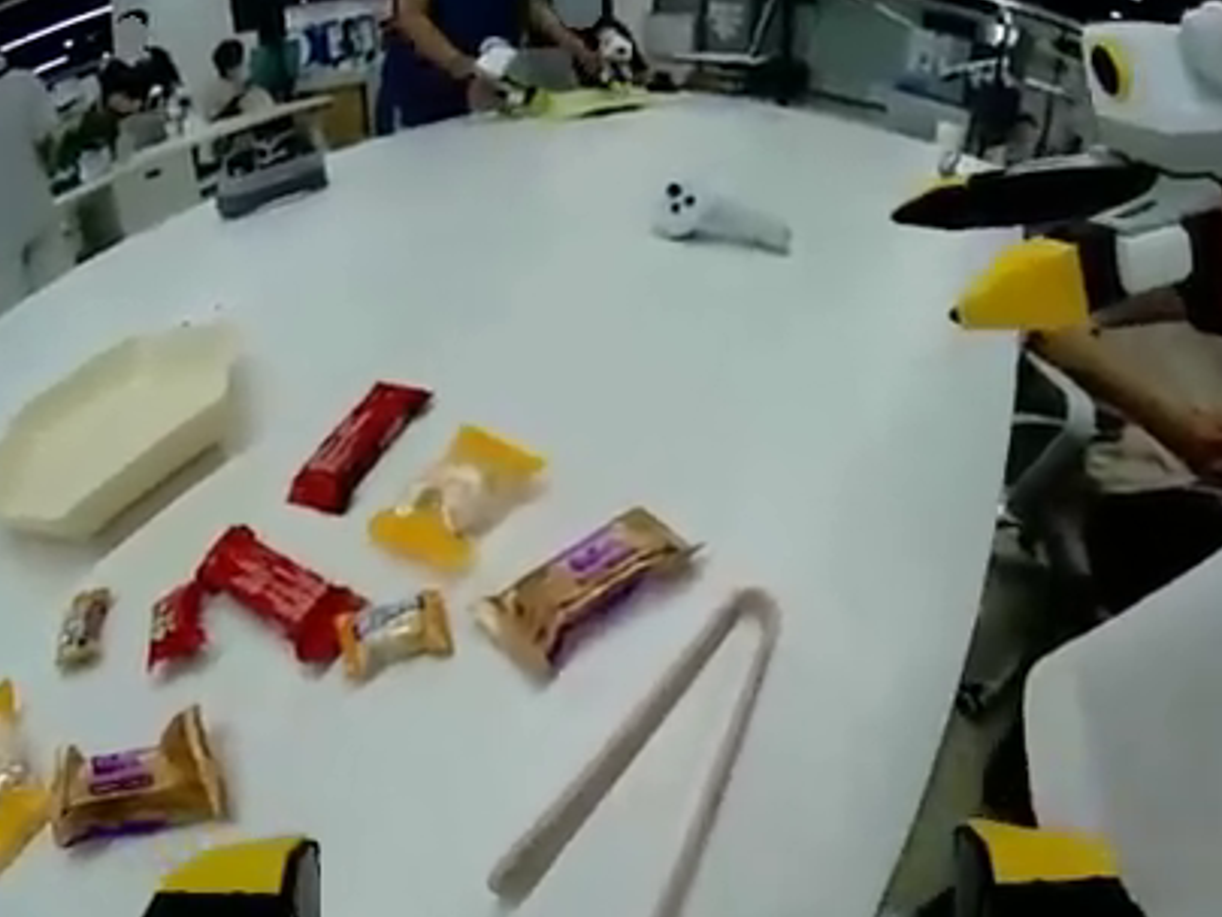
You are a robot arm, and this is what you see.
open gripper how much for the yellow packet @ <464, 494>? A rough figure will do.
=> I'd say 0.04 m.
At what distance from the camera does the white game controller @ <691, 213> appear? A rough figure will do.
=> I'd estimate 0.52 m.
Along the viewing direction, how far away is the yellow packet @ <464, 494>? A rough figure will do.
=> That's 0.26 m.
